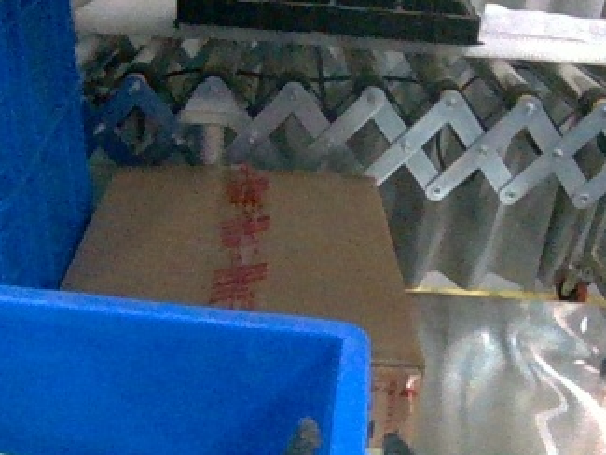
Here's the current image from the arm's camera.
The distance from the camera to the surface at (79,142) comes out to 92.1 cm.
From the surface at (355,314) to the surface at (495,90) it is 50.2 cm.
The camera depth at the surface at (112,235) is 89.5 cm.
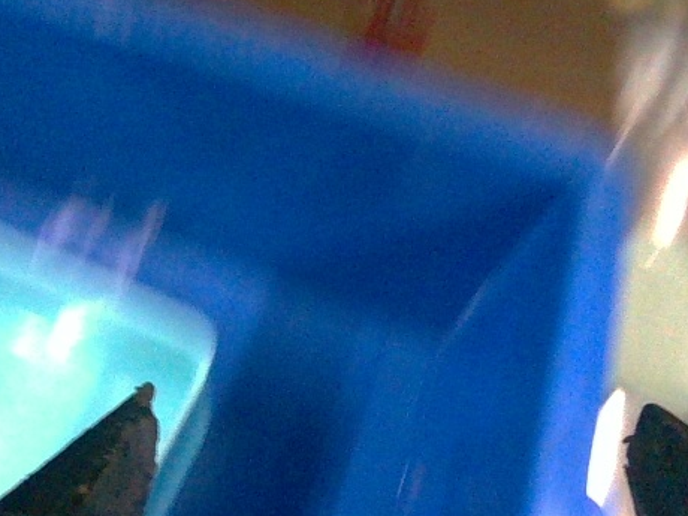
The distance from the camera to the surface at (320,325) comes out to 35.1 cm.
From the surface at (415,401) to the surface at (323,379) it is 5.4 cm.
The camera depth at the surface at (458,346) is 32.1 cm.
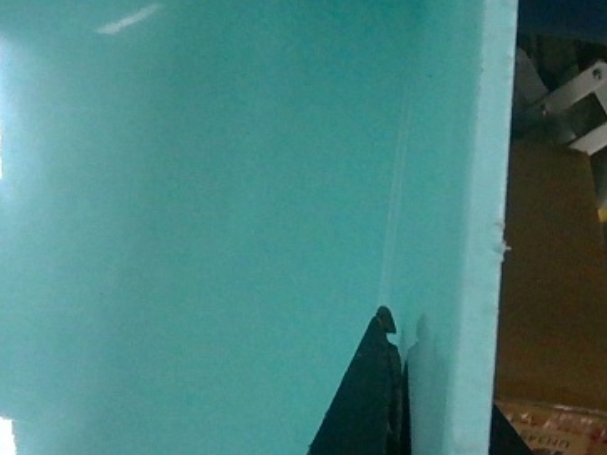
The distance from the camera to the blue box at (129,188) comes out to 17.4 cm.
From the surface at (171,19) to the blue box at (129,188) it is 4.7 cm.
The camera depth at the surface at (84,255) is 17.2 cm.
